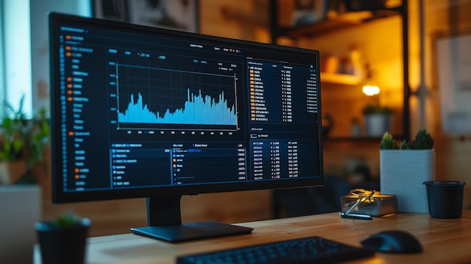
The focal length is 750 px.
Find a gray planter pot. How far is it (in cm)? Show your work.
Location: (407, 177)
Endpoints: (401, 150), (414, 212)
Size in pixels = sqrt((414 - 401)^2 + (212 - 150)^2) = 63 px
Physical size: about 15.5 cm
Depth = focal length * physical size / size in pixels = 750 * 15.5 / 63 = 184.5 cm
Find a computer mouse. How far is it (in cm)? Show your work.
Location: (393, 242)
Endpoints: (361, 241), (421, 245)
Size in pixels = sqrt((421 - 361)^2 + (245 - 241)^2) = 60 px
Physical size: about 10.6 cm
Depth = focal length * physical size / size in pixels = 750 * 10.6 / 60 = 132.5 cm
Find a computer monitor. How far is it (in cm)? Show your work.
Location: (177, 119)
Endpoints: (51, 105), (320, 132)
Size in pixels = sqrt((320 - 51)^2 + (132 - 105)^2) = 270 px
Physical size: about 53.3 cm
Depth = focal length * physical size / size in pixels = 750 * 53.3 / 270 = 148.1 cm
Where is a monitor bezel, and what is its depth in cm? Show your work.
Location: (159, 190)
Endpoints: (51, 102), (322, 147)
Size in pixels = sqrt((322 - 51)^2 + (147 - 102)^2) = 275 px
Physical size: about 50.6 cm
Depth = focal length * physical size / size in pixels = 750 * 50.6 / 275 = 138.0 cm
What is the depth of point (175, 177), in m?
1.48
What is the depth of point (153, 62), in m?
1.46
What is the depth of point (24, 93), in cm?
242.2
